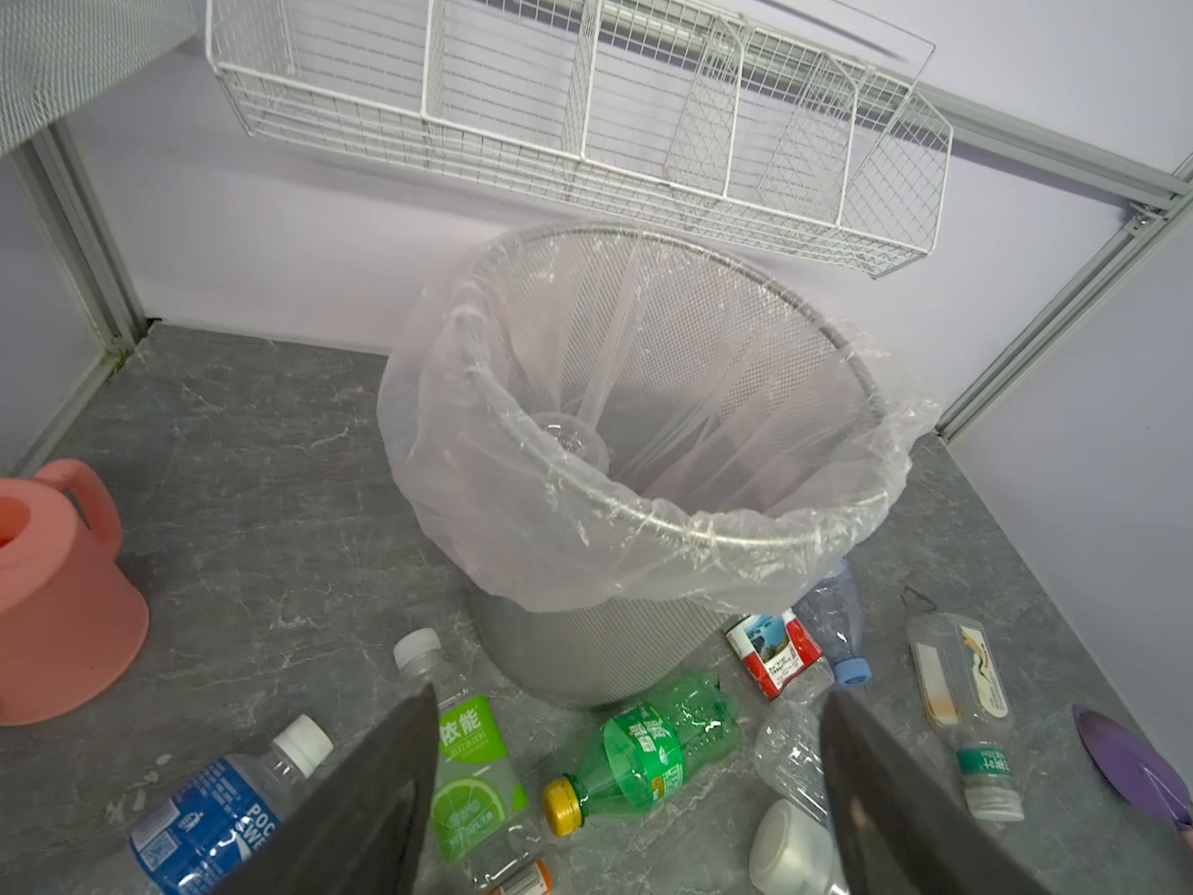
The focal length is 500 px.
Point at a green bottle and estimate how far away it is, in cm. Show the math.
Position in the image: (675, 731)
Opposite edges: (549, 822), (727, 695)
Span in the image = √((727 − 549)² + (822 − 695)²) = 219 px
Real span ≈ 15.8 cm
Distance from the camera = focal length × real span / span in the image = 500 × 15.8 / 219 = 36.1 cm
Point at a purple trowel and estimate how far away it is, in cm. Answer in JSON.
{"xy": [1133, 766], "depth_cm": 51.1}
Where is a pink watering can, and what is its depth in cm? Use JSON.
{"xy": [17, 609], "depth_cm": 26.5}
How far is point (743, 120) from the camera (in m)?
0.512
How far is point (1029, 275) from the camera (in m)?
0.697
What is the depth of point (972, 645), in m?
0.500
